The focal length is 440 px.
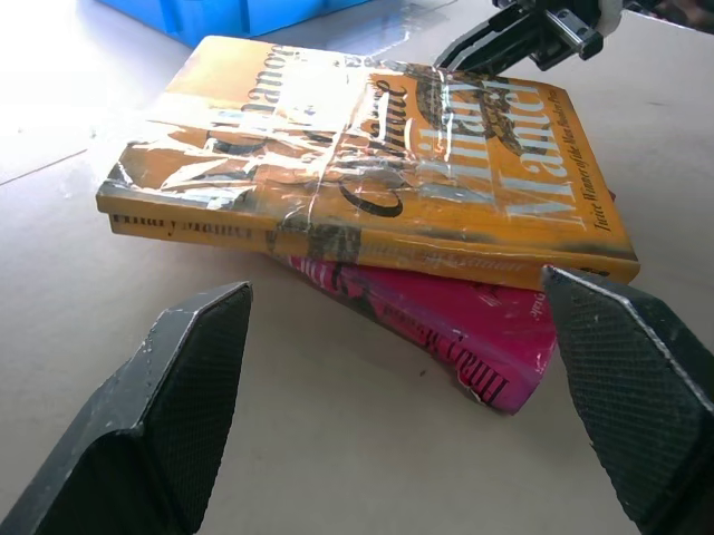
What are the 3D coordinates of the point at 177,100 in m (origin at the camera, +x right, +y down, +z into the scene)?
(-0.090, -0.085, 0.219)

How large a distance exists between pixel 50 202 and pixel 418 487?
23.5 centimetres

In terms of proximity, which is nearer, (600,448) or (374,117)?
(600,448)

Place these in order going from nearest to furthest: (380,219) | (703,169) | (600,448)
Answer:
(600,448)
(380,219)
(703,169)

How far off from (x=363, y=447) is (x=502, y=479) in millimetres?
52

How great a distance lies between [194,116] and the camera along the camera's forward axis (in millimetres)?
211

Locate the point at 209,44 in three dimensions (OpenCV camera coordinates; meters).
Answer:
(-0.091, -0.139, 0.268)

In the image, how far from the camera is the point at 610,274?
177 mm

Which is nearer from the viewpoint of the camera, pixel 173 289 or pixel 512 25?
pixel 173 289

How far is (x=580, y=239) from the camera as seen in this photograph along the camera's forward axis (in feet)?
0.597

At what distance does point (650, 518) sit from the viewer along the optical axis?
0.063 meters

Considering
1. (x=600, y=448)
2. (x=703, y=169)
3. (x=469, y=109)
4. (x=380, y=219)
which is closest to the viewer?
(x=600, y=448)

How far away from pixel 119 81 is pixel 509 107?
0.939 feet

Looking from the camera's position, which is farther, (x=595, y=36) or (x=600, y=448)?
(x=595, y=36)

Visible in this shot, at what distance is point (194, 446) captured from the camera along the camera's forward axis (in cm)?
6.9

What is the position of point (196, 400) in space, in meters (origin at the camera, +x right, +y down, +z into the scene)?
(-0.026, 0.021, 0.070)

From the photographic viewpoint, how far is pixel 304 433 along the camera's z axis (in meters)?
0.164

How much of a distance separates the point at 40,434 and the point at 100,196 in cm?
8.9

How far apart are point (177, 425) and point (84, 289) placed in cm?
16.7

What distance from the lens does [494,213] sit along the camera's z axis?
186mm

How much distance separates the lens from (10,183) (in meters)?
0.244

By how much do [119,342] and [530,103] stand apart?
10.04 inches

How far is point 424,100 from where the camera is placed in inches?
9.80
